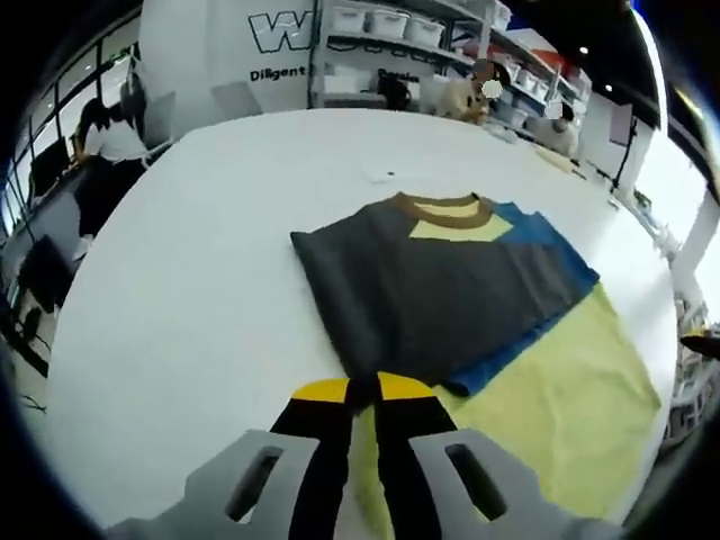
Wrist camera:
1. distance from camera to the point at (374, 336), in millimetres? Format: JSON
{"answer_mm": 142}
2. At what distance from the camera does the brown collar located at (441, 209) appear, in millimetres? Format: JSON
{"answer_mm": 261}
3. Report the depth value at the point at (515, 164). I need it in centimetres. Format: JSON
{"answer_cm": 50.7}
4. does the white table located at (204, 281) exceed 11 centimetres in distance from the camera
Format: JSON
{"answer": true}
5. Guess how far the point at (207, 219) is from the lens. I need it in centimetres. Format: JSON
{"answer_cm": 21.8}
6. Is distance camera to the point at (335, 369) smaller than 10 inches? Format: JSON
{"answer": true}
